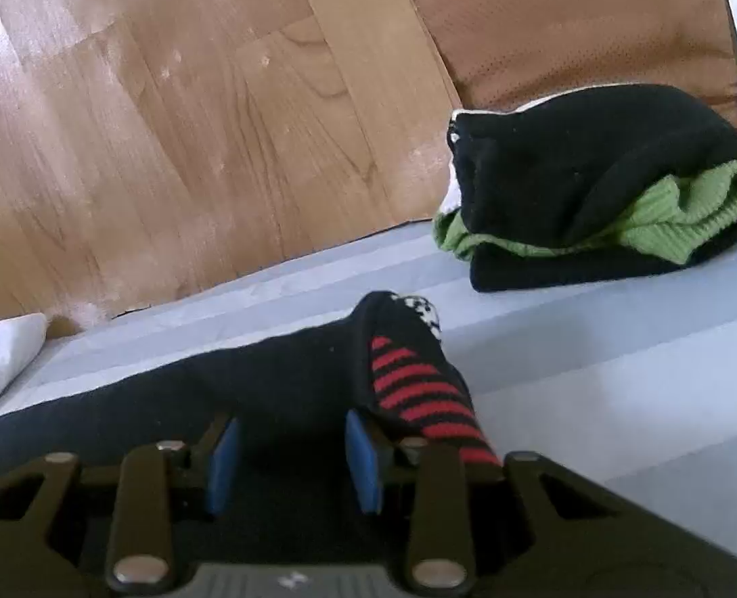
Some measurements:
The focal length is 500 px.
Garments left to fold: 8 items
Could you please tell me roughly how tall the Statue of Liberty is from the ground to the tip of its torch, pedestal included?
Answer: It is about 93 metres tall, including its pedestal.
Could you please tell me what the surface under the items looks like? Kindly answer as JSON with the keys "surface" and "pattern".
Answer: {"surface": "fabric, like a bed sheet", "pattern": "pale grey and white stripes"}
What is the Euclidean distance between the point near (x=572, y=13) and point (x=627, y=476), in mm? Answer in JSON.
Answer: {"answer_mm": 437}
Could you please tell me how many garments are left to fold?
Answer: 8 items
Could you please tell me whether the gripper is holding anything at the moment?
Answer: Nothing clearly held; its jaws are open
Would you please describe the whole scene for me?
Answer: Dark fabric items that look like clothing lie on a pale striped cloth, one with red stripes showing and another folded with a green part showing. Behind them is a wood-patterned panel with a brown section beside it. The two jaws of a gripper are visible at the bottom of the view.
